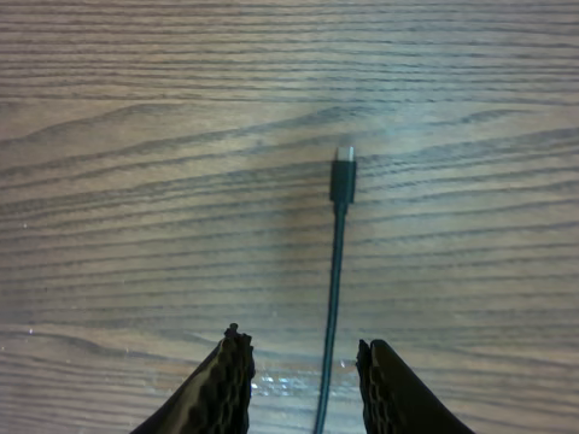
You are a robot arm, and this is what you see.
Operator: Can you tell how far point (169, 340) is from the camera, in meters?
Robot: Roughly 0.22m.
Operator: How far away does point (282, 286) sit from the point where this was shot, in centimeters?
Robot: Roughly 20cm.
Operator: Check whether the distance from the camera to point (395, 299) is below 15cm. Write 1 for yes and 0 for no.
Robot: 0
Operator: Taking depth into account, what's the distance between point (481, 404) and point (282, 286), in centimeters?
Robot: Roughly 12cm.
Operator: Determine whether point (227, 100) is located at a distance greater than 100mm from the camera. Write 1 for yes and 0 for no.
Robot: 1
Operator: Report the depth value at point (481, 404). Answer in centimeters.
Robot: Roughly 20cm.
